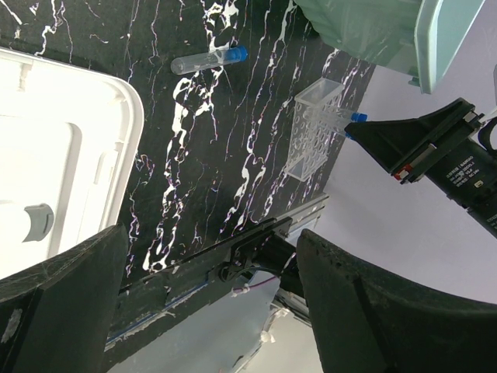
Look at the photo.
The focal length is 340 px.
Could you estimate how far the teal bin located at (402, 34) is from the fingertips of the gripper in centimetres? Answer in a sentence.
Answer:
The gap is 22.4 cm.
